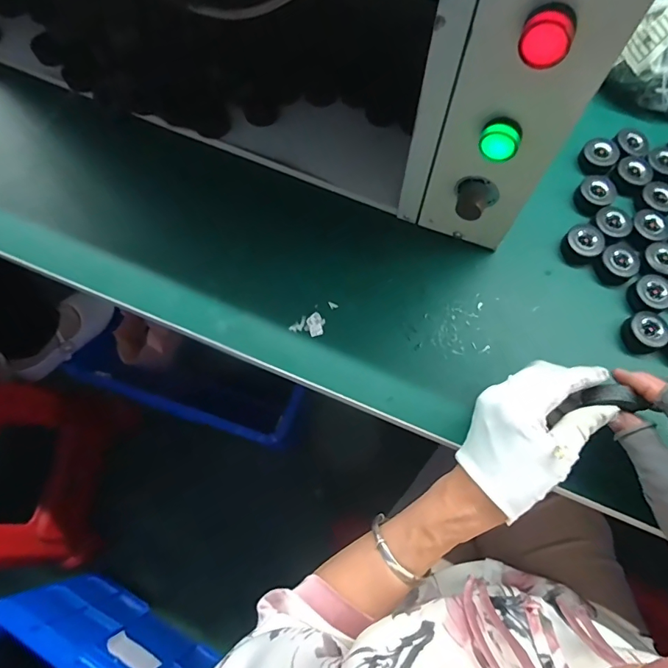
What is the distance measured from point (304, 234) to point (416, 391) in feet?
0.658

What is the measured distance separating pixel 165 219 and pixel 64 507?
74.5cm

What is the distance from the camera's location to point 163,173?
0.493 metres

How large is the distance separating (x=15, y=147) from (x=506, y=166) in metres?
0.522

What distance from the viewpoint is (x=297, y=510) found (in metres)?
1.041

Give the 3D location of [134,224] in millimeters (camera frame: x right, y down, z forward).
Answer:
(-204, -112, 468)

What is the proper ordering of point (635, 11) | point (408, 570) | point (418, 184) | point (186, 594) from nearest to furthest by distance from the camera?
point (635, 11)
point (408, 570)
point (418, 184)
point (186, 594)

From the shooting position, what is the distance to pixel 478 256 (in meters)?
0.448

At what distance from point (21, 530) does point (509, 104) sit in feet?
3.289

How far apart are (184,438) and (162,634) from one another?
399 millimetres

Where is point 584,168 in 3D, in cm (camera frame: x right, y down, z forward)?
(27.5, -18.1, 47.8)

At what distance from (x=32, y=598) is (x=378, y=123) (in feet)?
3.204

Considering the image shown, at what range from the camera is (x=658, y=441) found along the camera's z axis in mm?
317

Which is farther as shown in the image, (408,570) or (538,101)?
(408,570)

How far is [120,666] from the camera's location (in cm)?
72.4

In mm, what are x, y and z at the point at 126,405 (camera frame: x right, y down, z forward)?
(-434, 153, 947)

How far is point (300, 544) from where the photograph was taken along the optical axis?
1.033m

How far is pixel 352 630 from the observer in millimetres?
347

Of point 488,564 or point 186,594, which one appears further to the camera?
point 186,594

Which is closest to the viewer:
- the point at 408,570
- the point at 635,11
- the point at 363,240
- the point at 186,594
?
the point at 635,11

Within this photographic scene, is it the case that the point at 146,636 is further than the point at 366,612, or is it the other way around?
the point at 146,636

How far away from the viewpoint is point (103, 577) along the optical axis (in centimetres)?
99.4

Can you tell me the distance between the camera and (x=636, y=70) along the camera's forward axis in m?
0.467
